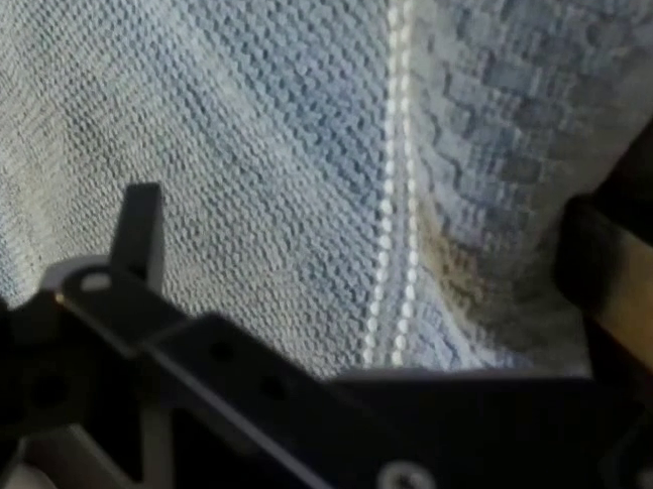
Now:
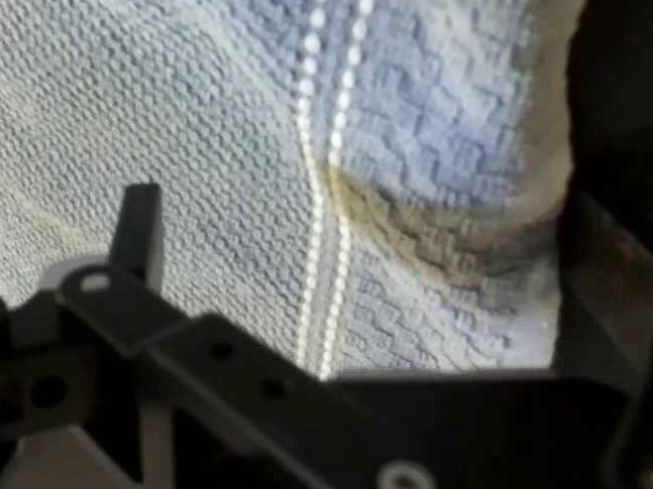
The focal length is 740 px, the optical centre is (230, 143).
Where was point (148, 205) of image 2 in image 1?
on the gripper
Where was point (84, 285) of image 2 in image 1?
on the gripper
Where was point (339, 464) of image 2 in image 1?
on the gripper
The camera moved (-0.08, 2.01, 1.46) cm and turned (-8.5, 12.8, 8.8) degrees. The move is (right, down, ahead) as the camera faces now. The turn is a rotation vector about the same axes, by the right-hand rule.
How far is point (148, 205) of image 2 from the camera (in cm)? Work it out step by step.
In image 1: it moves with the camera, so can't triangulate
Estimated depth ≈ 14.5 cm
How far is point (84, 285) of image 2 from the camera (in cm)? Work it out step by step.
In image 1: it moves with the camera, so can't triangulate
Estimated depth ≈ 11.4 cm
